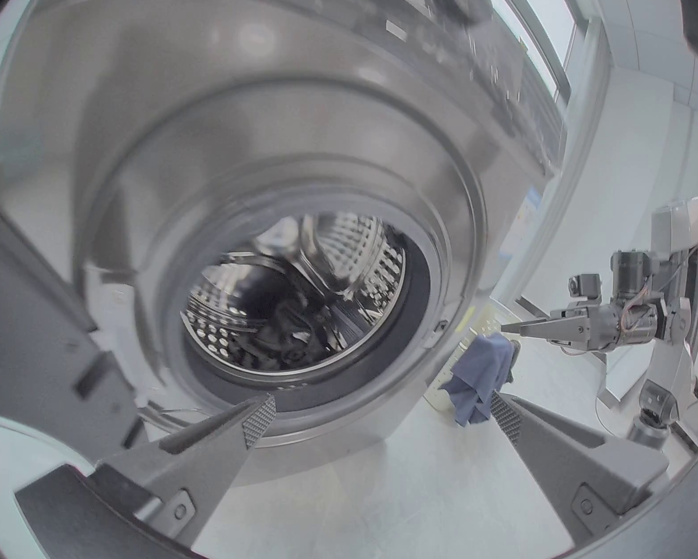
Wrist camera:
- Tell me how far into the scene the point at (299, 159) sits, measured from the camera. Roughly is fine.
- Depth: 0.14 m.
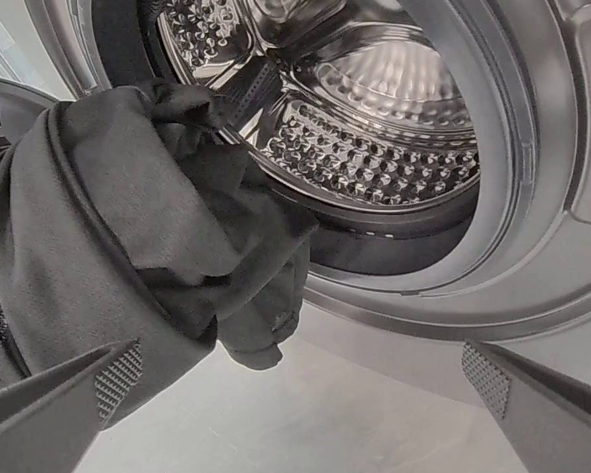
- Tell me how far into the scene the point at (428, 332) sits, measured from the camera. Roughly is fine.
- Depth: 0.30 m.
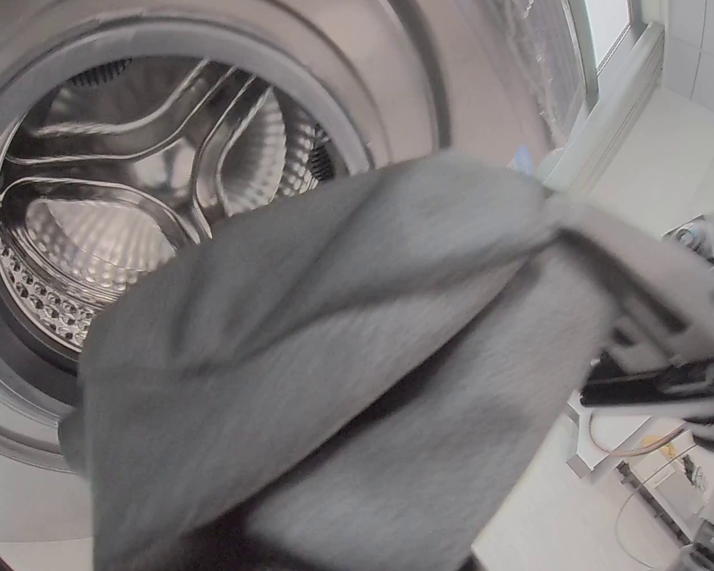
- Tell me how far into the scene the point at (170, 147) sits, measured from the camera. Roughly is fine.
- Depth: 0.34 m.
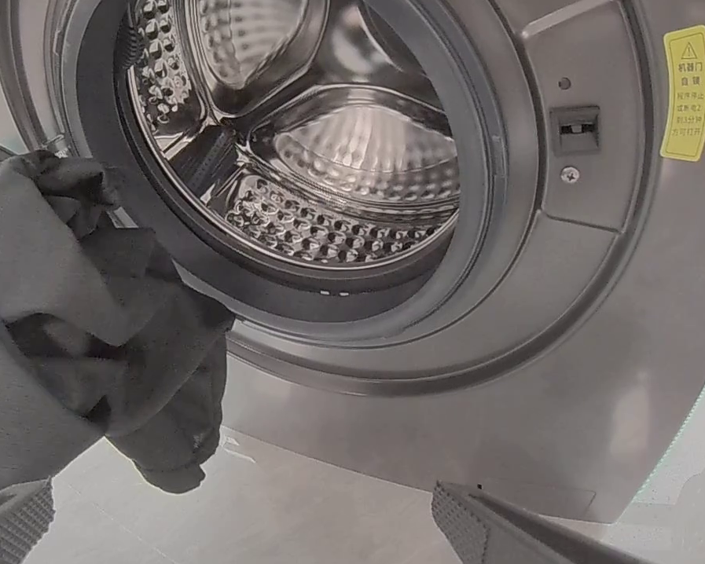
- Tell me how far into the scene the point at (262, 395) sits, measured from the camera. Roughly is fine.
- Depth: 0.47 m.
